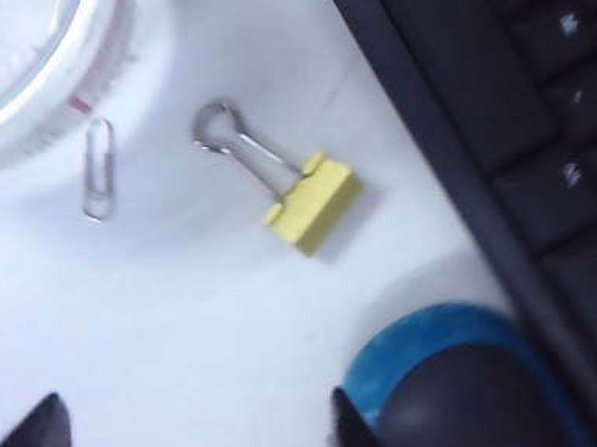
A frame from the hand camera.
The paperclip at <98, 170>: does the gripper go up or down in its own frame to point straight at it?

down

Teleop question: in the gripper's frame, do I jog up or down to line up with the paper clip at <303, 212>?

down

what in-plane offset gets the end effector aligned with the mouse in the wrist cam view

5.1 centimeters to the right; 6.2 centimeters down

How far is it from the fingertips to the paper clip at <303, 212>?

9.6 centimeters

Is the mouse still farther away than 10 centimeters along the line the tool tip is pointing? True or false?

false

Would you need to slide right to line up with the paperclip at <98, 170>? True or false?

false

